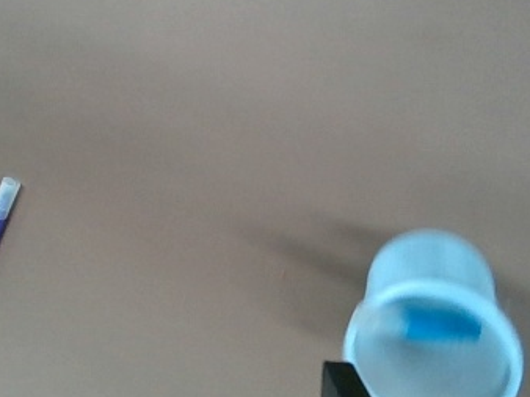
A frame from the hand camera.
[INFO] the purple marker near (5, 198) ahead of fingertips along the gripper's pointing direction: 13.9 inches
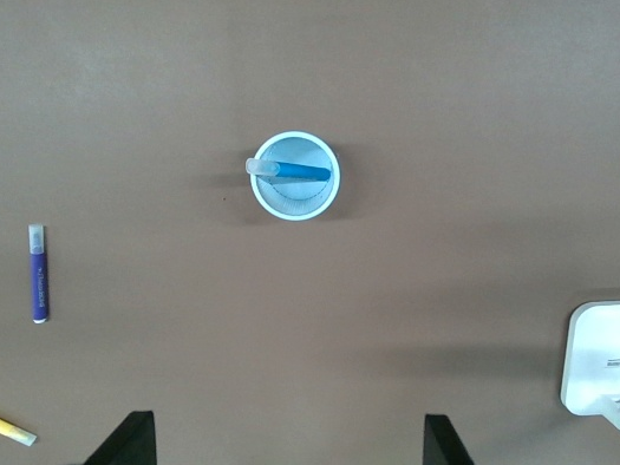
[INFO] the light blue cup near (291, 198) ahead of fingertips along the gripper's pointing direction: 16.1 inches
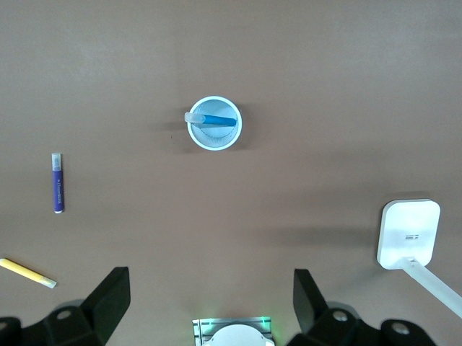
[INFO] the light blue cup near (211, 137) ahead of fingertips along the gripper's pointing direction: 16.0 inches
